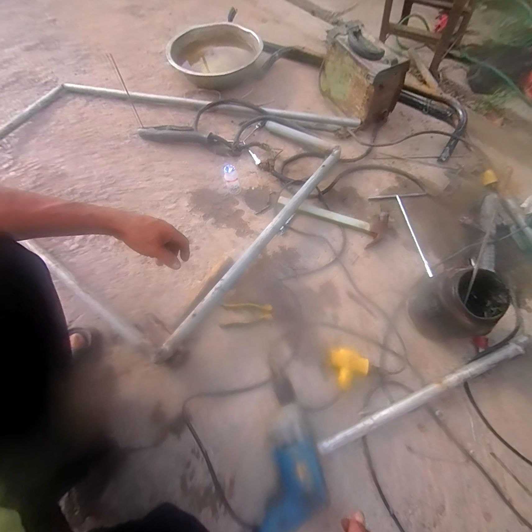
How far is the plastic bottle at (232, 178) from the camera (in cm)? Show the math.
Endpoints: (228, 163), (234, 194)
Real span: about 9.7 cm
Span in pixels = sqrt((234 - 228)^2 + (194 - 163)^2) = 32 px
Focal length: about 250 px
Depth = focal length * real span / span in pixels = 250 * 9.7 / 32 = 75.8 cm
